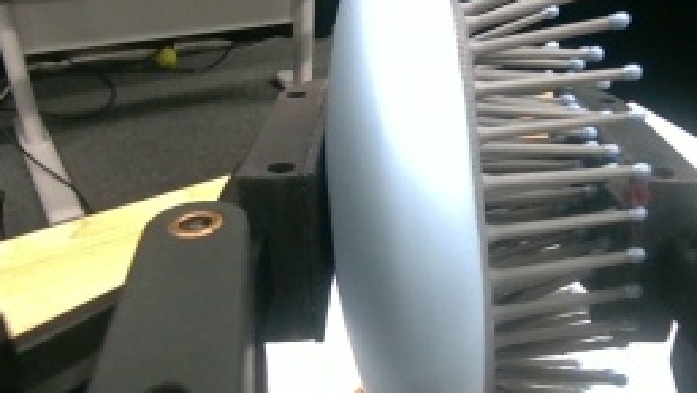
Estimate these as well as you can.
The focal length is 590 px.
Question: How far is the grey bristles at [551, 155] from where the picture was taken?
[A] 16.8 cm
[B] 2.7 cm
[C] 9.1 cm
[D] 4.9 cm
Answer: [C]

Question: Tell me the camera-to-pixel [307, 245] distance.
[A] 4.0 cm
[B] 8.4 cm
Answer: [B]

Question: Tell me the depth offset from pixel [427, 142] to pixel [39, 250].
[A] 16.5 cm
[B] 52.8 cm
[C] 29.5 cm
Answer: [C]

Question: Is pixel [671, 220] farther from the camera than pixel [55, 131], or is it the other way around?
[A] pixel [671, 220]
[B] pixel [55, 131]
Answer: [B]

